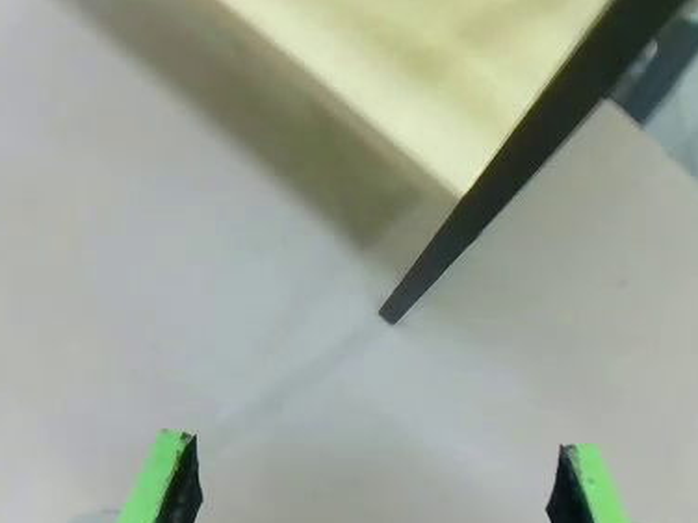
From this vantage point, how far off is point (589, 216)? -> 359 millimeters
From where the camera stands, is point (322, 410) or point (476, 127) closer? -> Point (476, 127)
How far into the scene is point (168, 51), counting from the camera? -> 392 millimeters
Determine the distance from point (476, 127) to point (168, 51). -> 261 millimeters
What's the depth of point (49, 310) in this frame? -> 353 millimeters
